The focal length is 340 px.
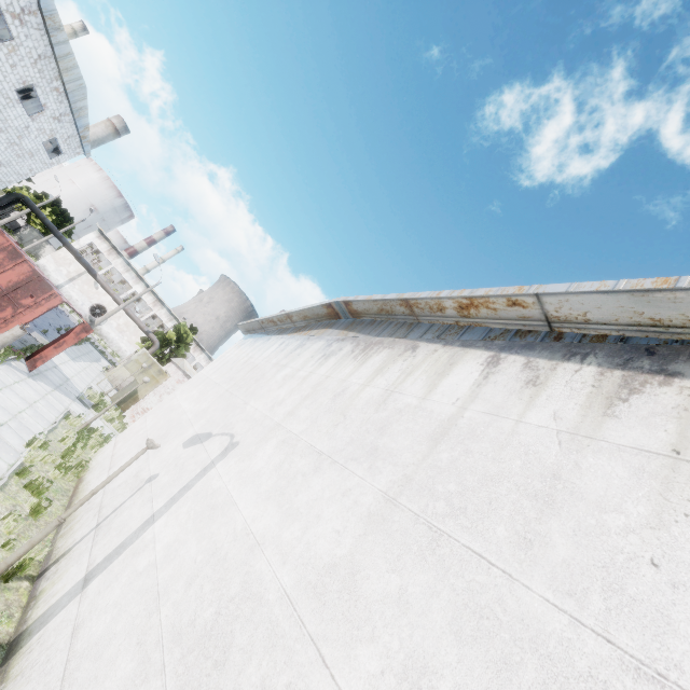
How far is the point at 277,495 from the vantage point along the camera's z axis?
4848mm

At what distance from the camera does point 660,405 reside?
2.92m

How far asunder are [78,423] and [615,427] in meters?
18.9

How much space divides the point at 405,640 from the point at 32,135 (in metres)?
35.1

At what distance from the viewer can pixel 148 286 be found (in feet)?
171

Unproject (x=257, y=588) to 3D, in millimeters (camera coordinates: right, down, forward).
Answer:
(-945, 2615, 3711)

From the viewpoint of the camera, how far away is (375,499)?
3.80 meters

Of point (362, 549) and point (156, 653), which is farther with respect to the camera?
point (156, 653)

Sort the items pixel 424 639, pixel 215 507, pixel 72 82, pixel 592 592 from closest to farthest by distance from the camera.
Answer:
1. pixel 592 592
2. pixel 424 639
3. pixel 215 507
4. pixel 72 82

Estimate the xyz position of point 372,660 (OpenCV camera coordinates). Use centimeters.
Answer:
(20, 234, 256)

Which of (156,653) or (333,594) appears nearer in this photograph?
(333,594)

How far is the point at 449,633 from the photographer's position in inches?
96.0

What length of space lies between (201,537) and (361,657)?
3.32 m

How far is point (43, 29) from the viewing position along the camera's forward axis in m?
17.6

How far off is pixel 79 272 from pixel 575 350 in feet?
196

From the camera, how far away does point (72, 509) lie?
6676 millimetres

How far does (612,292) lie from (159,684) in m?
6.01

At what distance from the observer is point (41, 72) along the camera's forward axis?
1981 centimetres

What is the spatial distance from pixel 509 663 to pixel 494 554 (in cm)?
66

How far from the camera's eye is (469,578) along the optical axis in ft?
8.70

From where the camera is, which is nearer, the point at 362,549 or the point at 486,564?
the point at 486,564

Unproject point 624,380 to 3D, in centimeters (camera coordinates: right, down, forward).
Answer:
(268, 34, 331)

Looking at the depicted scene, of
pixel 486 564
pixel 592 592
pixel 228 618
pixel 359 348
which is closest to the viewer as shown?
pixel 592 592
